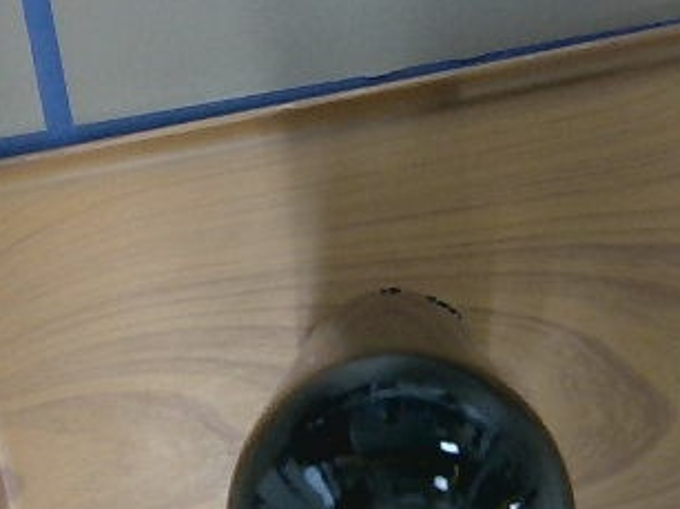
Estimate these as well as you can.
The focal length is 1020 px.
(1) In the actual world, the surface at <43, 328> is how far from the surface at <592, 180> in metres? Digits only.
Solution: 0.201
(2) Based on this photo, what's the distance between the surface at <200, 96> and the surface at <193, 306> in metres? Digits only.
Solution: 0.074
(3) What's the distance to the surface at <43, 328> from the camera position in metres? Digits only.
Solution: 0.370
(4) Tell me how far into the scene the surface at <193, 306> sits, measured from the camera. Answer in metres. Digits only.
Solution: 0.365
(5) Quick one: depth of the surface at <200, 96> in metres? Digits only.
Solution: 0.362
